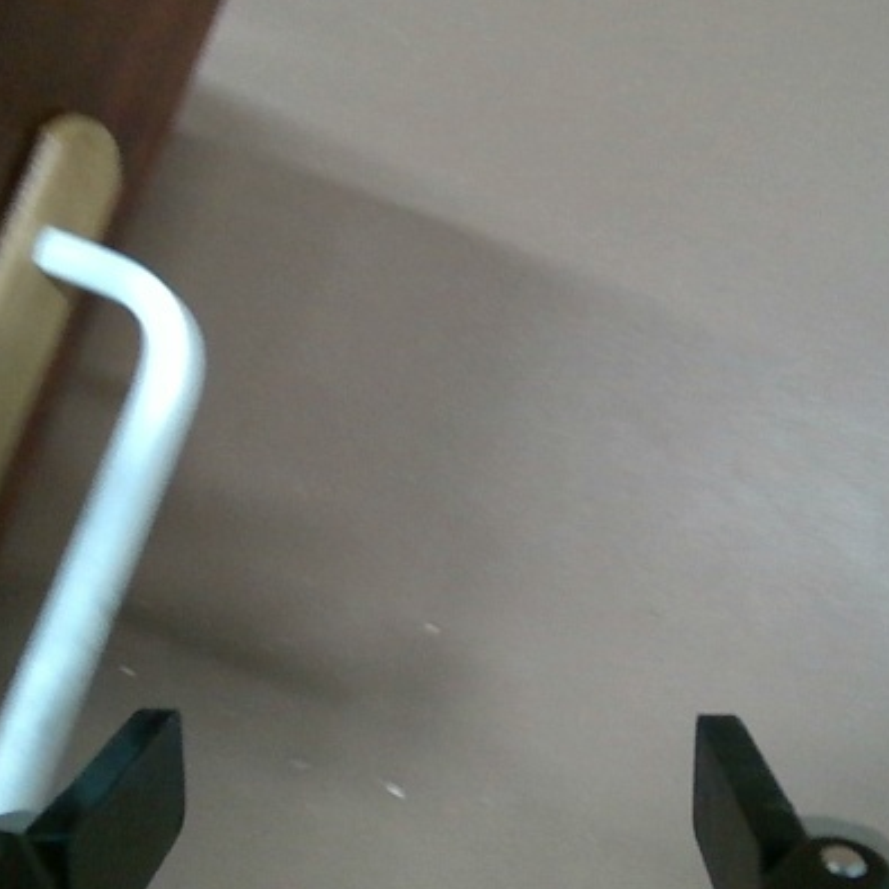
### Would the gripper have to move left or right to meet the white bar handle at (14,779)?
Left.

